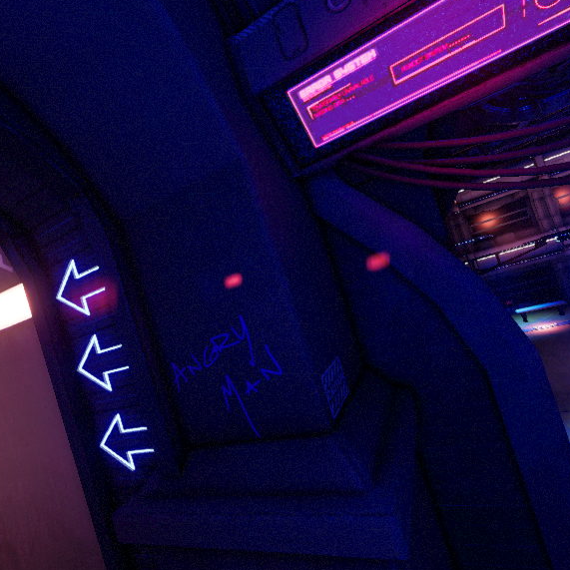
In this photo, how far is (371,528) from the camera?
3.40 metres

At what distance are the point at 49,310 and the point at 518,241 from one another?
2384 centimetres

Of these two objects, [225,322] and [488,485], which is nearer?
[225,322]

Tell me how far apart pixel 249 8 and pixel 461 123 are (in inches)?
743

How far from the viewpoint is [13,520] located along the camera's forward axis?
839 centimetres

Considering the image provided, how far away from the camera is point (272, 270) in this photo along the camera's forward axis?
4288 mm

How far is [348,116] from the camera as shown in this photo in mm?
4889

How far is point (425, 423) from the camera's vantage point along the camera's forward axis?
6131 millimetres

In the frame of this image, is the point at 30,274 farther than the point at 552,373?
No

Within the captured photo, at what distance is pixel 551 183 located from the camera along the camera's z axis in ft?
14.4

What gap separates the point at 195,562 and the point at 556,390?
12660mm

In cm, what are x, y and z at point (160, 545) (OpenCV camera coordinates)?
(-179, 375, 484)

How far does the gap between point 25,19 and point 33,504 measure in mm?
9957

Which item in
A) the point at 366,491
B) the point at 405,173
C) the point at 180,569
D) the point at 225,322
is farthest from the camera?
the point at 405,173

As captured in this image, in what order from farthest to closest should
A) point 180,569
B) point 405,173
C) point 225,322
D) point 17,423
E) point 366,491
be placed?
point 17,423
point 405,173
point 180,569
point 225,322
point 366,491

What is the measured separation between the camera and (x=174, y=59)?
3.80m

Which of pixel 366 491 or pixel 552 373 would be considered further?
pixel 552 373

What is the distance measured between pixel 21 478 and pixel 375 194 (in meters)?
11.0

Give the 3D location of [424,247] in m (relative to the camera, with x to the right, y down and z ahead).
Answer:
(2.46, -0.68, 5.50)

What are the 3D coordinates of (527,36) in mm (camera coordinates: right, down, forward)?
(3165, -3245, 3926)

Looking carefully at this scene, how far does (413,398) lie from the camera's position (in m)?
5.96

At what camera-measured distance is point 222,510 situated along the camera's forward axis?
4.34m

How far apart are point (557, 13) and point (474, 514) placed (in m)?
7.96
